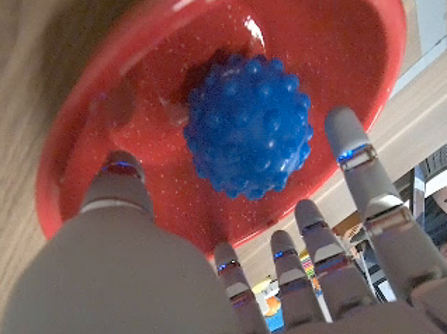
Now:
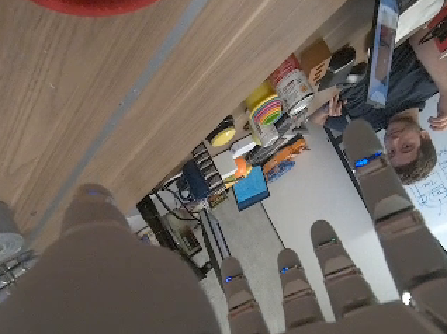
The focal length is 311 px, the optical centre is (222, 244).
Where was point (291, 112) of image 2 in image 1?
hidden
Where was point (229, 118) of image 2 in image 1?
hidden
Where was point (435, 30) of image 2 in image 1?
out of view
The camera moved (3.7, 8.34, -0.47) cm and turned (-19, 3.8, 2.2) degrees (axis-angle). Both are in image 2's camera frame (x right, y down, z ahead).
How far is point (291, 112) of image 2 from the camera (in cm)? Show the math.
Same point in image 1: hidden, so can't triangulate
Estimated depth ~ 67.2 cm
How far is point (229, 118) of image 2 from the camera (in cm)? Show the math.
Same point in image 1: hidden, so can't triangulate
Estimated depth ~ 76.8 cm
